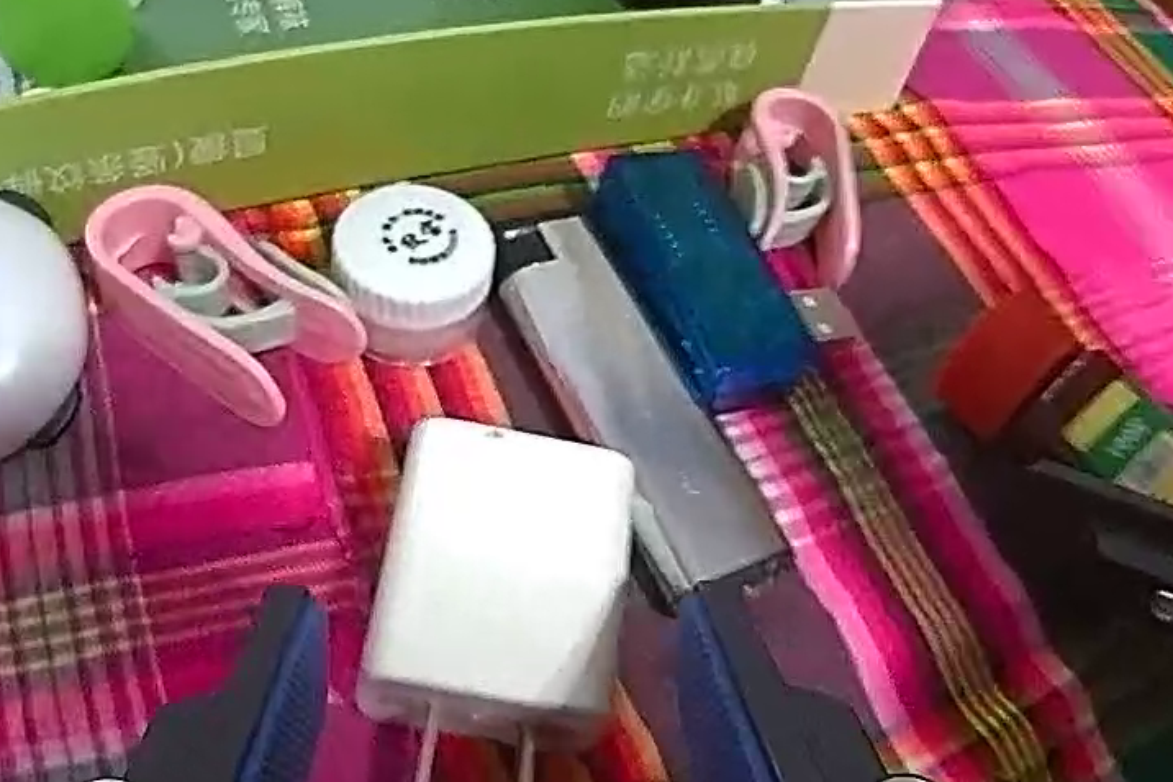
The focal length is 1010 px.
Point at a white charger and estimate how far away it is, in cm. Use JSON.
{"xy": [510, 548], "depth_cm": 12.8}
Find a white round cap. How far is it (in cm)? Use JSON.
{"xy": [410, 245], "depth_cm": 16.3}
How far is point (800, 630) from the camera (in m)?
0.15
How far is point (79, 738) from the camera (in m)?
0.12
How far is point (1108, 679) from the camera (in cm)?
14.7
